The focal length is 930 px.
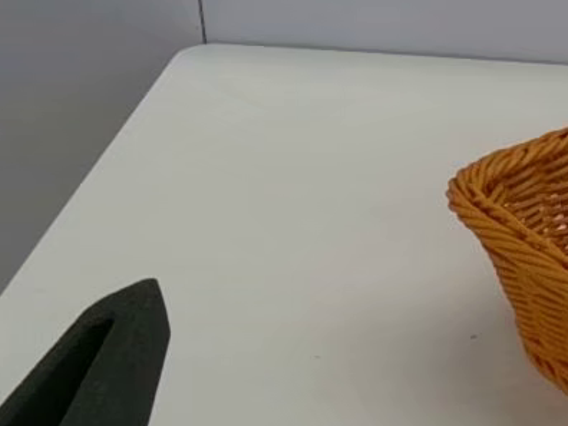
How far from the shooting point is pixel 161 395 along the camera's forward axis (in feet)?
1.353

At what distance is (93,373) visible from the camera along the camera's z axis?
0.331ft

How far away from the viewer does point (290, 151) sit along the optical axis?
59.2 cm

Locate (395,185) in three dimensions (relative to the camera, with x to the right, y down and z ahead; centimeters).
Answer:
(6.7, -1.6, 55.6)

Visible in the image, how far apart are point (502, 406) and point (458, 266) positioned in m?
0.106

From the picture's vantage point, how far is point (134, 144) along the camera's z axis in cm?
60.6

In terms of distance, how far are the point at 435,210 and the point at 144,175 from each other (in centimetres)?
17.1

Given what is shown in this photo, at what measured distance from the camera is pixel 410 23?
707 millimetres

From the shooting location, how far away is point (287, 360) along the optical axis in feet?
1.411

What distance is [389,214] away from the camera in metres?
0.531

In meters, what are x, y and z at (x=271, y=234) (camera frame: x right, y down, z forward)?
(-0.005, 0.013, 0.518)

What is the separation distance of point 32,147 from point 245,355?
0.449m

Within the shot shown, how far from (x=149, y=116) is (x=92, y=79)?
0.538 feet

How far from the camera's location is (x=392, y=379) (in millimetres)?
415

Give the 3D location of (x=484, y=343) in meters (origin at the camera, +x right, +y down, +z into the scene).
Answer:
(0.096, 0.062, 0.434)

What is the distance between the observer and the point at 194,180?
0.568 metres

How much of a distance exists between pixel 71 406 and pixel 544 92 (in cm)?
61.1
